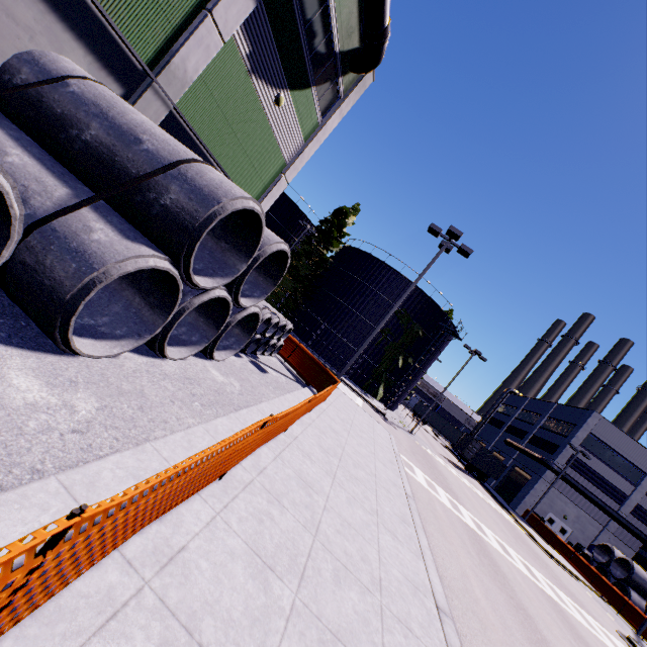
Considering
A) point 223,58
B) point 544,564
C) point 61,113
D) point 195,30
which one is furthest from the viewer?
point 544,564

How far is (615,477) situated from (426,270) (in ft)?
134

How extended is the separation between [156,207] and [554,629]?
16020 mm

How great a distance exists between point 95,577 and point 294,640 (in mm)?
1978

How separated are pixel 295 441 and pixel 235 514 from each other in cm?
368

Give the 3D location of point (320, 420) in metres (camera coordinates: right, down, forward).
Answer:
(-0.09, 3.31, 11.09)

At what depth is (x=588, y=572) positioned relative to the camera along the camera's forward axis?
86.9ft

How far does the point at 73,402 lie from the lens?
4.00 m

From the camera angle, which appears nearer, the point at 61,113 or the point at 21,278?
the point at 21,278

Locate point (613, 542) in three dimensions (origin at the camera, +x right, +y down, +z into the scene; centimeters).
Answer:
(3248, 2455, 3628)

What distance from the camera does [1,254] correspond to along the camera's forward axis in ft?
12.3

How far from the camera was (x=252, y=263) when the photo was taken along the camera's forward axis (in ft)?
24.1

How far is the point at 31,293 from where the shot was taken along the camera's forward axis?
432cm

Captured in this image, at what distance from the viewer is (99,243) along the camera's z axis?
14.8ft

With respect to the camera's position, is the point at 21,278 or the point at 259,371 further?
the point at 259,371

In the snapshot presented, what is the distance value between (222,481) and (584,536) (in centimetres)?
4987

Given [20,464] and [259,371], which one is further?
[259,371]

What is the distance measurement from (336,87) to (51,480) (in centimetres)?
1922

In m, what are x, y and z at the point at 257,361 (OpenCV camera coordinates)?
(-2.59, 1.48, 12.64)

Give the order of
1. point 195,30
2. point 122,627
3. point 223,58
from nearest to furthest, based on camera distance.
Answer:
point 122,627
point 195,30
point 223,58

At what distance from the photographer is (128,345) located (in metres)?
5.72

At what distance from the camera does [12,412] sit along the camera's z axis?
10.8ft

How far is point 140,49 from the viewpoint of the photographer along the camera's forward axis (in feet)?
28.2
